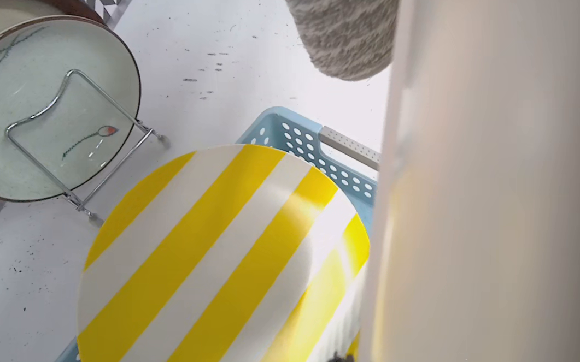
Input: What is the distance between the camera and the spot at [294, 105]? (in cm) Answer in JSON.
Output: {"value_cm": 49}
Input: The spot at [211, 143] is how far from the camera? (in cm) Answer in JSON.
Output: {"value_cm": 48}
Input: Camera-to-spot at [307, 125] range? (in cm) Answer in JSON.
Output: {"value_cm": 37}
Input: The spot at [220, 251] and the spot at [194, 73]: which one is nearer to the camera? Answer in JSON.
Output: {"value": "spot at [220, 251]"}
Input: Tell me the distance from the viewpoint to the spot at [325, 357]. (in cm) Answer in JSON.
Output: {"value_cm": 28}
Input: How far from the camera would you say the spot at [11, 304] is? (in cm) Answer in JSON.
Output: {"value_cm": 44}
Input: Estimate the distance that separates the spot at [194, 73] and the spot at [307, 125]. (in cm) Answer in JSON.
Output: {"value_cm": 24}
